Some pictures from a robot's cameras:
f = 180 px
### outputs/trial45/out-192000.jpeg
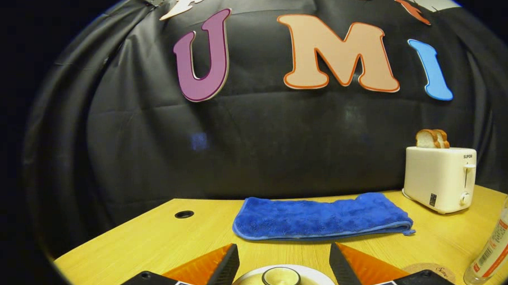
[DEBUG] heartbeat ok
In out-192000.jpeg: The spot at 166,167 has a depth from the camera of 560 mm.
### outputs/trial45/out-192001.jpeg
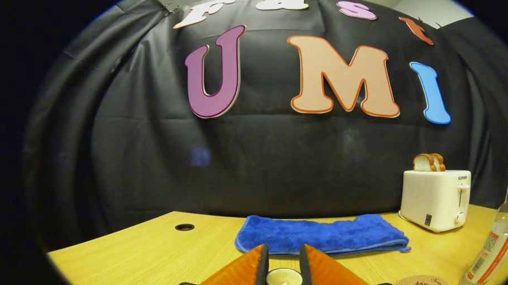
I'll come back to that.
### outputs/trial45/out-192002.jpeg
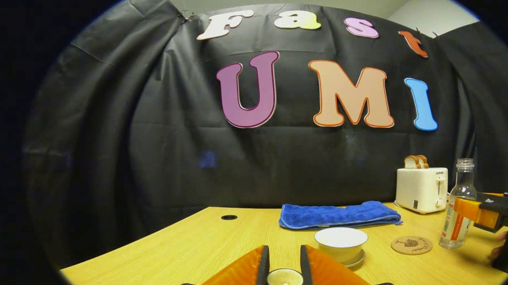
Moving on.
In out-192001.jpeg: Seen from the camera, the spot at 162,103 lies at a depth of 580 mm.
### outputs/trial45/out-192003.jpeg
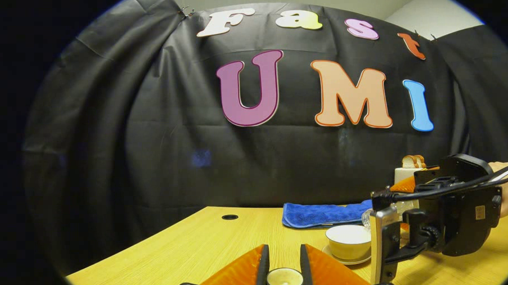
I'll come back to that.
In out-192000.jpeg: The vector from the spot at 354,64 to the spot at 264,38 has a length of 259 mm.
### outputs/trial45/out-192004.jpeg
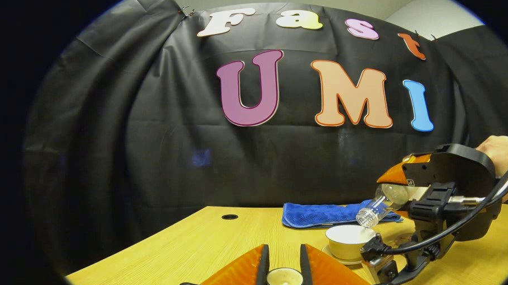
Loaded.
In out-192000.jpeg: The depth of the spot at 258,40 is 443 mm.
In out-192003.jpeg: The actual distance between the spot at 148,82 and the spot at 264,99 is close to 502 mm.
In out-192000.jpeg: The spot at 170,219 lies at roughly 385 mm from the camera.
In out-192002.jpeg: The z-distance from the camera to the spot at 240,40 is 716 mm.
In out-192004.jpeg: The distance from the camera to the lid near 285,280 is 81 mm.
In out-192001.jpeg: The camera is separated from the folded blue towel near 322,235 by 265 mm.
